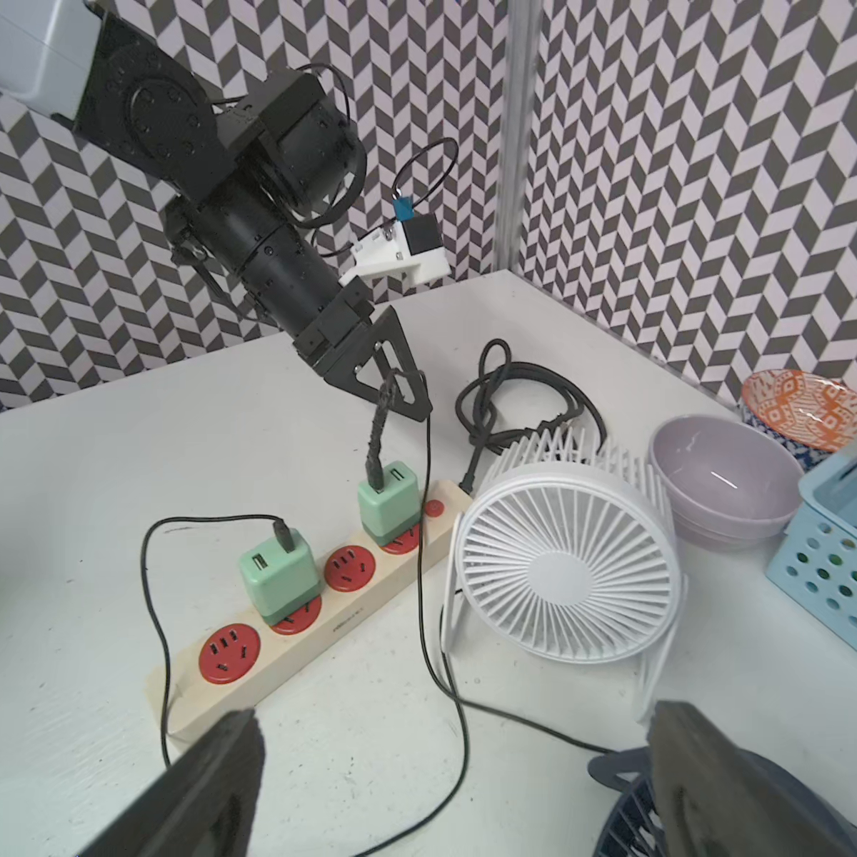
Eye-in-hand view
Compute the up-down displacement of the dark blue fan seen at x=633, y=809 from the gripper's pointing axis in the gripper's own frame.
down: 15.8 cm
In the direction the gripper is pointing, how far off is the cream power strip seen at x=359, y=609?
roughly 19.5 cm
In the approach direction, what's the distance between the fingertips and the white desk fan seen at x=568, y=564?
roughly 14.9 cm
Which direction and how far sideways to align the fingertips with the white desk fan seen at x=568, y=564?
right: 7.4 cm
What's the approach distance from the fingertips to the dark blue fan seen at x=633, y=809?
roughly 7.1 cm
